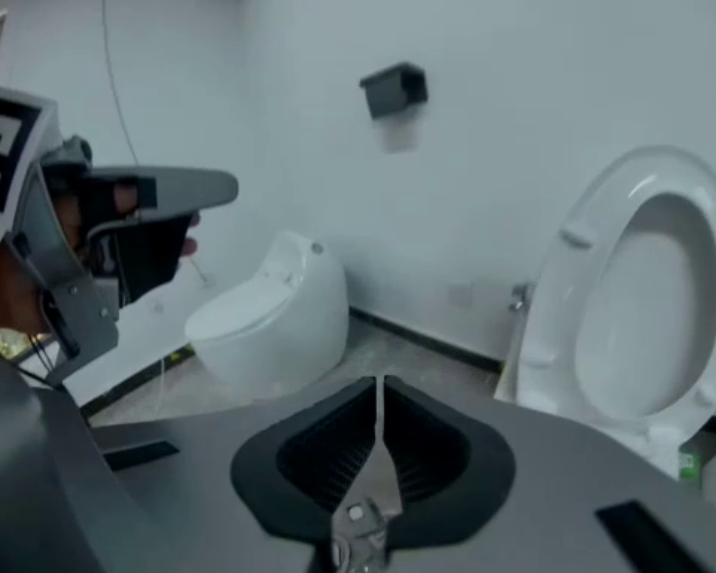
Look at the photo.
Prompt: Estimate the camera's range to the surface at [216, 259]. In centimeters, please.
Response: 122.4 cm

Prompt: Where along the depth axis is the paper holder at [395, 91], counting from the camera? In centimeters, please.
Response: 48.2 cm

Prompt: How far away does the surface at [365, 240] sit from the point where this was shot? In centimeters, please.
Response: 98.1 cm

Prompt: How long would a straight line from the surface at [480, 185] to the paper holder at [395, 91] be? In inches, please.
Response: 14.1 in

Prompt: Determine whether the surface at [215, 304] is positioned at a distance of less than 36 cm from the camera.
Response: No

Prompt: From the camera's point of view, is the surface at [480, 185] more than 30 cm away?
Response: Yes

